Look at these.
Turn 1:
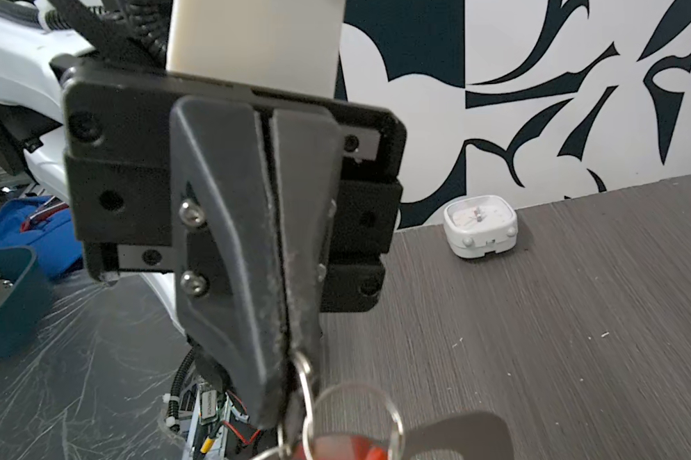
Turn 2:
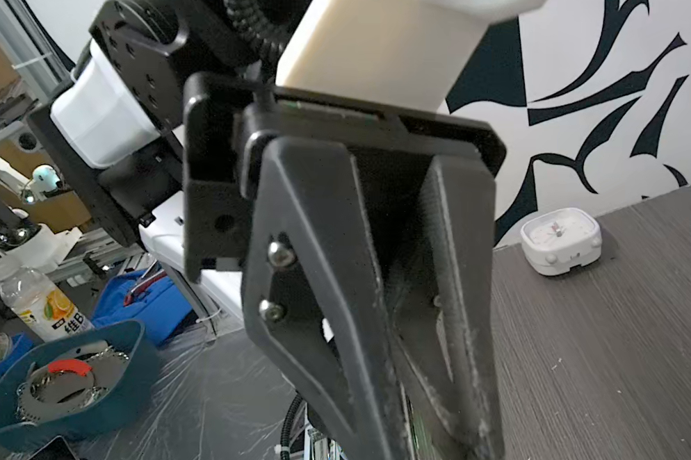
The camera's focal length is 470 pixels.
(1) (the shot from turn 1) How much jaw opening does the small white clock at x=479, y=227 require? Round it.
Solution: 10 cm, roughly.
